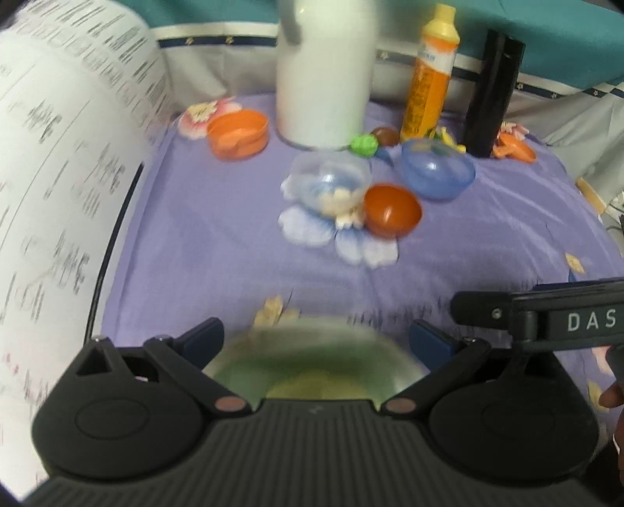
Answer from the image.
- Is the red-orange bowl @ (392, 211) nearer than 0.43 metres to the camera or not?
- yes
- the depth at the orange bottle @ (429, 74)? A rough figure will do.
- 0.32 metres
- Figure out the depth difference between the blue bowl @ (437, 170) and the closer white jug @ (324, 70)
A rough figure will do.
- 0.08 metres
- Give the depth of the black bottle @ (491, 94) relative to the camera. A rough figure will do.
- 0.35 metres
- Tell me how far into the scene the pale green round plate @ (312, 351) sits, measured from the camera. A rough figure will do.
- 0.21 metres
- From this vantage point, how far off is point (305, 354)? A rough figure will do.
- 0.21 metres
- Distance from the black bottle @ (491, 94) to the white jug @ (324, 70)? A rough figure will do.
- 0.27 metres
